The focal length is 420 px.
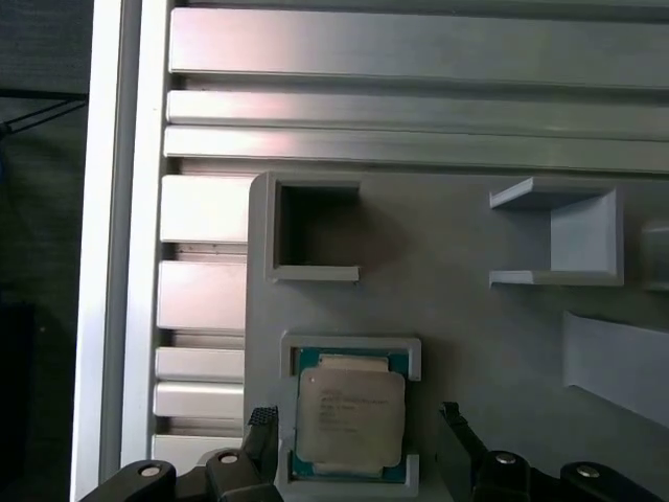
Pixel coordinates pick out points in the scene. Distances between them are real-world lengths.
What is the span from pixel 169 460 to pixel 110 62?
187 mm

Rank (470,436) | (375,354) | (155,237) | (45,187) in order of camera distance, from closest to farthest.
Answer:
(470,436) < (375,354) < (155,237) < (45,187)

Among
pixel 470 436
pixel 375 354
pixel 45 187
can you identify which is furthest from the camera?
pixel 45 187

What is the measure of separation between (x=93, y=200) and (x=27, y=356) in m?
1.090

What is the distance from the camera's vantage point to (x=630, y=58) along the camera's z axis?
0.194 meters

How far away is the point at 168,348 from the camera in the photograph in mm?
191

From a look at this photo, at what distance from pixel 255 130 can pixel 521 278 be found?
13.2 centimetres

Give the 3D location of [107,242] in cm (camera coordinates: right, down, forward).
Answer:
(-10.4, -0.6, 19.1)

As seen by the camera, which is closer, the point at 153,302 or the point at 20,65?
the point at 153,302

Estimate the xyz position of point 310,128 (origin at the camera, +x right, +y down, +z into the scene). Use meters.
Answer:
(-0.010, -0.060, 0.194)

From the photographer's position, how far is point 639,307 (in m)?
0.183

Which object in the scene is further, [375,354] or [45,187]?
[45,187]

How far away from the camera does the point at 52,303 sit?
1.049m

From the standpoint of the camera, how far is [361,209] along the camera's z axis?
0.606ft

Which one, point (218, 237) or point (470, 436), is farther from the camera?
point (218, 237)

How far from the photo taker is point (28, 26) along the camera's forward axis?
1.079 m

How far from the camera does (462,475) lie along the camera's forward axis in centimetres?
11.6

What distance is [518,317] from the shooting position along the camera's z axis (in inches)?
7.21

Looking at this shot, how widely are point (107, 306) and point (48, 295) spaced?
106.4 centimetres

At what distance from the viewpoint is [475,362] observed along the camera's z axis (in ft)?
0.598

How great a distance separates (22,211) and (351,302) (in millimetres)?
1208

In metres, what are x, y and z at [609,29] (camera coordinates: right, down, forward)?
(0.131, -0.107, 0.194)

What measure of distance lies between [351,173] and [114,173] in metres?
0.111
